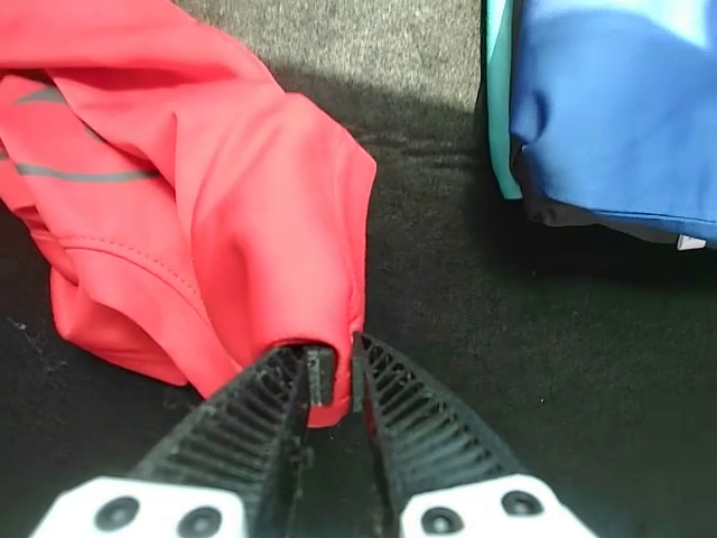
Give me the depth of point column 419, row 196. Report lengths in millimeters. Format: JSON
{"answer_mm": 250}
Of point column 629, row 62 and point column 378, row 302, which one is farther from the camera? Format: JSON
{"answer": "point column 378, row 302"}
Determine whether point column 644, row 270 or point column 604, row 176 is closer to the camera. Format: JSON
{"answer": "point column 604, row 176"}
distance from point column 566, row 52 to point column 50, row 192? Report lengths in millimeters. Format: JSON
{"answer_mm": 189}
Estimate the distance from the camera to point column 50, row 192. Report lengths in millimeters. Format: JSON
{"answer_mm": 182}
